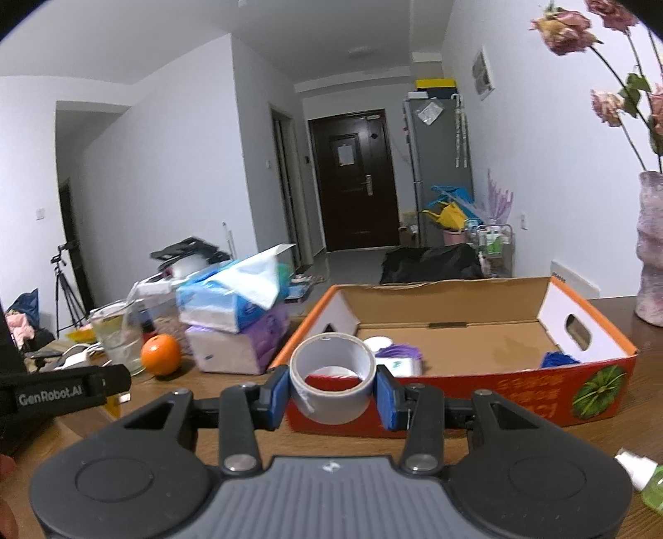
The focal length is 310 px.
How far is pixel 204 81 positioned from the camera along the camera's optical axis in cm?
218.9

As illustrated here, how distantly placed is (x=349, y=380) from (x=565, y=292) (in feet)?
1.028

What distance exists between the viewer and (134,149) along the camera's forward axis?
253.2cm

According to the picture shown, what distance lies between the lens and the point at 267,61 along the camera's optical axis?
2854mm

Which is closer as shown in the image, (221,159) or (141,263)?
(221,159)

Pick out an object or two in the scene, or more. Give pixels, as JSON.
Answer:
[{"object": "grey tape roll", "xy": [332, 384]}, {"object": "green bottle", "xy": [651, 485]}]

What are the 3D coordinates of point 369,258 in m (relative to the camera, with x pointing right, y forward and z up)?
(0.476, 4.010, 0.528)

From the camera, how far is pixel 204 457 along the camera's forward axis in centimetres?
24.6

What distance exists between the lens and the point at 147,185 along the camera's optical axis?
2.644 meters

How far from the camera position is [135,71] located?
2.053 meters

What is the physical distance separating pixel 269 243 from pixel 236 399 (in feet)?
9.805

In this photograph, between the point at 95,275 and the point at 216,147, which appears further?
the point at 95,275

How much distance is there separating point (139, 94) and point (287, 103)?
199.7 cm

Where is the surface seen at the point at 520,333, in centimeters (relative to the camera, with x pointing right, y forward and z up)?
(26.3, 37.4, -4.7)

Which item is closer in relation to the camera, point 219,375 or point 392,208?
point 219,375

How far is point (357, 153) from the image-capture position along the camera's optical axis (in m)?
4.250

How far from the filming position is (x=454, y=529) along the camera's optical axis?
1.45 inches

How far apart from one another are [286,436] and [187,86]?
3.249 m
